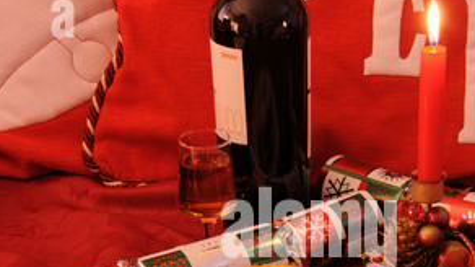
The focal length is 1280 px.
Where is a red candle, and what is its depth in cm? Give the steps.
Position in the image: (431, 101)
Endpoints: (428, 181), (435, 0)
Apparent size = √((435 - 428)² + (181 - 0)²) = 181 px
True size ≈ 14.0 cm
Depth = focal length × true size / apparent size = 1280 × 14.0 / 181 = 99.0 cm
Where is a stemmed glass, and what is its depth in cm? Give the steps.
Position in the image: (205, 175)
Endpoints: (202, 129), (209, 236)
Apparent size = √((209 - 202)² + (236 - 129)²) = 107 px
True size ≈ 9.1 cm
Depth = focal length × true size / apparent size = 1280 × 9.1 / 107 = 108.9 cm
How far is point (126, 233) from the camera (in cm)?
114.4
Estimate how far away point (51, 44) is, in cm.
119.8
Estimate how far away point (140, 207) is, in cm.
120.1
